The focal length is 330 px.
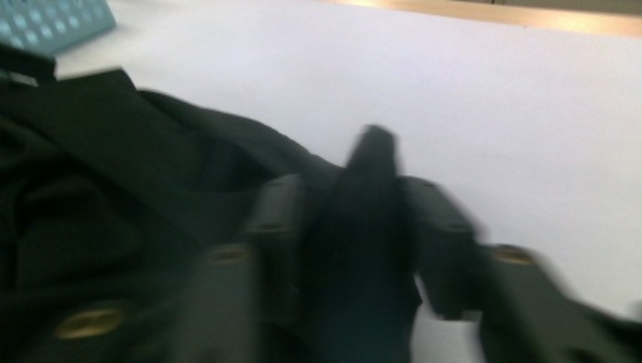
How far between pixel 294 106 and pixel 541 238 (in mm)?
172

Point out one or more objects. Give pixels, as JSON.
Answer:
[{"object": "cloth", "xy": [114, 168]}]

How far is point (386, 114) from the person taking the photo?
0.226 metres

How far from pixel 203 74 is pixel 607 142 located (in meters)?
0.295

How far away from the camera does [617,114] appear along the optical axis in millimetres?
201

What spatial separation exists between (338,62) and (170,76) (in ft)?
0.495

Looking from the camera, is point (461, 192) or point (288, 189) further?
point (461, 192)

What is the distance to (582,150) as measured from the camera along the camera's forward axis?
0.184 meters

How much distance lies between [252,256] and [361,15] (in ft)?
1.107

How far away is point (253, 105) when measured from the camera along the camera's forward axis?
0.816ft

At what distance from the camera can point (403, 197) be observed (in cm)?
9.3

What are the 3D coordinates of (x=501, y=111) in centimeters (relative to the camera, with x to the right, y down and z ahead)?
(11.9, -4.6, 21.5)

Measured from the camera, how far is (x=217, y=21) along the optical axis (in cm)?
37.3

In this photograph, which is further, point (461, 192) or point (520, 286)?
point (461, 192)

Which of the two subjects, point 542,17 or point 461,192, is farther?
point 542,17

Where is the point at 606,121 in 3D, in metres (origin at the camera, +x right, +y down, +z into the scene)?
(0.173, -0.036, 0.198)

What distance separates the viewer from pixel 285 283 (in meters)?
0.075

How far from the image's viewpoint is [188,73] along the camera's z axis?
29.4 cm
